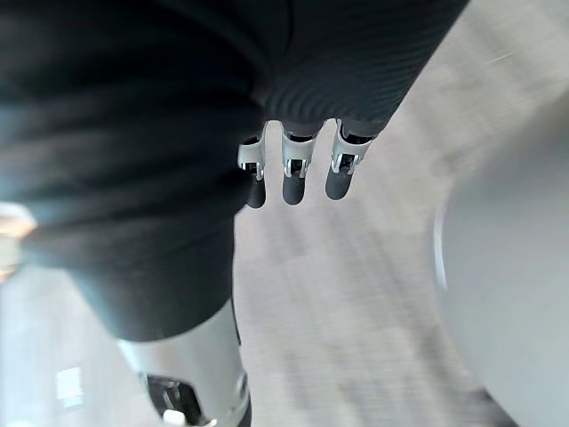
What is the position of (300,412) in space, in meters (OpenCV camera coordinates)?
(0.048, 0.412, 0.589)

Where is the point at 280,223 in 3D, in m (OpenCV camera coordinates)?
(0.006, -0.002, 0.683)

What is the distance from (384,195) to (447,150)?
140mm

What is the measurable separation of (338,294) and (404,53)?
22.07 inches

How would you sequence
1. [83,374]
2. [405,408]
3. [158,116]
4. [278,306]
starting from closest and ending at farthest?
[158,116] < [405,408] < [278,306] < [83,374]

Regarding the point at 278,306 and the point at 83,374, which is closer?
the point at 278,306

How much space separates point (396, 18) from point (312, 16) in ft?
0.065

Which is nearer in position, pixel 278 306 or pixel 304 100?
pixel 304 100

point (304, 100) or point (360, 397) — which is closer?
point (304, 100)

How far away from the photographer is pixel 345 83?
76 mm

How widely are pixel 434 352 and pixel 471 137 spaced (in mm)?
403

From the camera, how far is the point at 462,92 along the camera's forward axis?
0.524 m

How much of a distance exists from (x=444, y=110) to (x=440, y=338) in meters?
0.436

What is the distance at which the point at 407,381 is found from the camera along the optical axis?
497mm

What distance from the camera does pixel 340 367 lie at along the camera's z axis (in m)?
0.560

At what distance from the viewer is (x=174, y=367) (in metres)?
0.065

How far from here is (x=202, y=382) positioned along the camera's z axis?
2.68 inches

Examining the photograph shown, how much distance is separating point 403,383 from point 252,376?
0.347 m

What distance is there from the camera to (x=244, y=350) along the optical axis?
68.1cm

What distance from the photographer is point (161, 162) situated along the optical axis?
1.93 inches

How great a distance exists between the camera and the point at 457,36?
542 millimetres

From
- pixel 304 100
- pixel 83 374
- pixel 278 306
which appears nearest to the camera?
pixel 304 100

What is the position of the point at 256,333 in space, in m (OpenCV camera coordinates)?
(-0.054, 0.272, 0.671)
